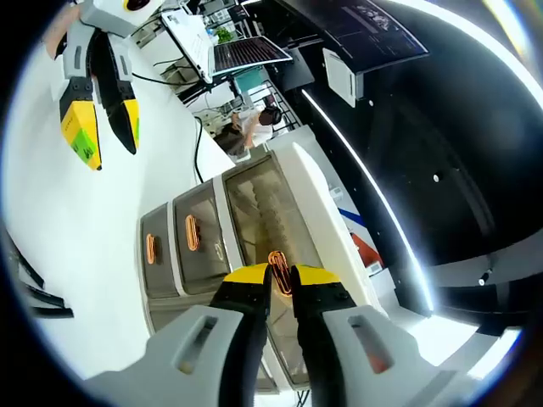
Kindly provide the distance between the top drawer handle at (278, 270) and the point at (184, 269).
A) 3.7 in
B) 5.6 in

A

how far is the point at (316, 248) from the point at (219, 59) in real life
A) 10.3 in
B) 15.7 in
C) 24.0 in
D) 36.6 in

C

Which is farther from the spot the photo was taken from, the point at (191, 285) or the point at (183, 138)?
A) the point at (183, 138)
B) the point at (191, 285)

A

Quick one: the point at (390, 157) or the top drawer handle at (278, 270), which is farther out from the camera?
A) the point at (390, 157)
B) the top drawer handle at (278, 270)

A

